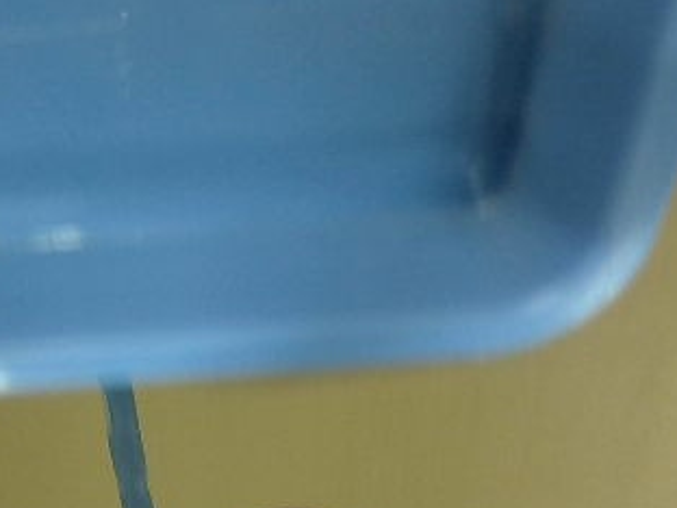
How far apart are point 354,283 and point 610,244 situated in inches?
2.34

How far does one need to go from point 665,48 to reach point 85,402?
0.594 ft

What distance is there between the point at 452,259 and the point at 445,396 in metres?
0.073

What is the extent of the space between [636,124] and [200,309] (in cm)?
10.5

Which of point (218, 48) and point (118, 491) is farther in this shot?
point (118, 491)

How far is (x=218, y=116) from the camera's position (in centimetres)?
22.8

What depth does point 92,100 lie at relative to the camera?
219mm

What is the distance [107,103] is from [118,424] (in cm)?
11.5

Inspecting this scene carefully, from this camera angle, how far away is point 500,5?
0.730ft

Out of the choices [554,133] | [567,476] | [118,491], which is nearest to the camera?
[554,133]

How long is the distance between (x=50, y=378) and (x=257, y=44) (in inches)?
3.64

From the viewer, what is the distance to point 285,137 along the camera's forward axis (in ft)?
0.773

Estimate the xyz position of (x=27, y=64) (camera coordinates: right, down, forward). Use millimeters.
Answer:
(-66, -41, 210)

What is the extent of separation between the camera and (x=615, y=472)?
35.6 cm

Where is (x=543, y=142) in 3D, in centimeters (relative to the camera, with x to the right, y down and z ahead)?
(4.7, -2.6, 24.1)

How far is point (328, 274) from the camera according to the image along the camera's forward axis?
0.249m

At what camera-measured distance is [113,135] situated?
226 mm

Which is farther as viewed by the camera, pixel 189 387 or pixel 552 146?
pixel 189 387

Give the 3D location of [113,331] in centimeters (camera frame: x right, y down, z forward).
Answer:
(-5.3, 1.8, 23.6)

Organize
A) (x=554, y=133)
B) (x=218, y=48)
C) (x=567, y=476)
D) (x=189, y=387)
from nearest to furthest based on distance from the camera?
(x=218, y=48), (x=554, y=133), (x=189, y=387), (x=567, y=476)

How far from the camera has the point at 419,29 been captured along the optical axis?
0.730 ft

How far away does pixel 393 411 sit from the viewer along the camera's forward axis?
1.032ft
